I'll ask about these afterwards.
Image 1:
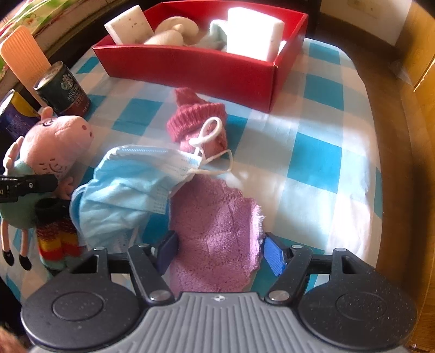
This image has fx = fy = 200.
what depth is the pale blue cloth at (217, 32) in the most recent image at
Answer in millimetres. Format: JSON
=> {"result_mm": 212}
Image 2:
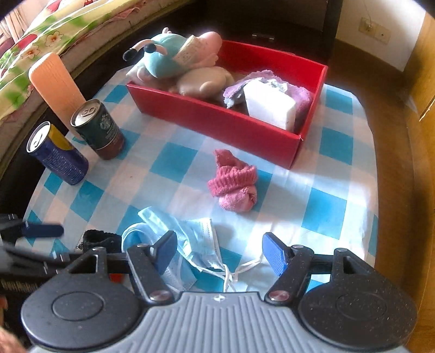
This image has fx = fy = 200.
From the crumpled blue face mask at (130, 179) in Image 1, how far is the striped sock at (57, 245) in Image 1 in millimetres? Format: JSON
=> {"result_mm": 112}
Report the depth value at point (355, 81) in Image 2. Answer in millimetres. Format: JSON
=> {"result_mm": 694}
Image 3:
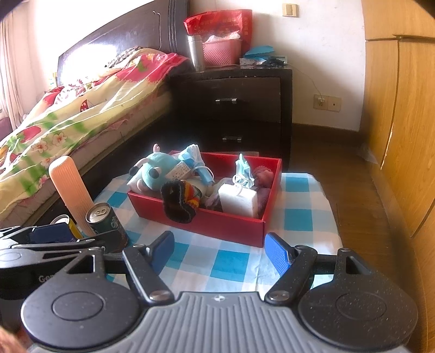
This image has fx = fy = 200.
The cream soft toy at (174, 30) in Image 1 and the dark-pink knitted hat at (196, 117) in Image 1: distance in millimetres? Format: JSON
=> {"result_mm": 163}
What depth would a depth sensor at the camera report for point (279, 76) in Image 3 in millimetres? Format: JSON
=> {"result_mm": 657}
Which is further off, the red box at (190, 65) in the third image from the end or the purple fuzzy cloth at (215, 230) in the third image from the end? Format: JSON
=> {"result": "red box"}
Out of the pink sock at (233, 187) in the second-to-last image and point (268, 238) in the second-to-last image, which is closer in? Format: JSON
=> {"result": "point (268, 238) in the second-to-last image"}
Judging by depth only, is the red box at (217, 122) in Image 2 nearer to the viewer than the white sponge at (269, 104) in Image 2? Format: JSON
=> {"result": false}
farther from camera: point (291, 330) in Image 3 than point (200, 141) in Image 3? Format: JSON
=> {"result": false}
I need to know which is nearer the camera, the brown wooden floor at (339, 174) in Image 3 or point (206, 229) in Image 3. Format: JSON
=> {"result": "point (206, 229) in Image 3"}
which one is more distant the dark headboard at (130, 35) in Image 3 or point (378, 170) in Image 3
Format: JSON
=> {"result": "dark headboard at (130, 35) in Image 3"}
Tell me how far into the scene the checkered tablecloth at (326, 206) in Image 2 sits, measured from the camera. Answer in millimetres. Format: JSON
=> {"result_mm": 232}
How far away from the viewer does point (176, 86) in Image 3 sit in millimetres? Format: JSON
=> {"result_mm": 812}
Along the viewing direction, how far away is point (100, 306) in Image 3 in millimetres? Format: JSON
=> {"result_mm": 44}
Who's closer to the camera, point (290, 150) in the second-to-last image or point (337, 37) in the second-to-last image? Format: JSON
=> {"result": "point (290, 150) in the second-to-last image"}
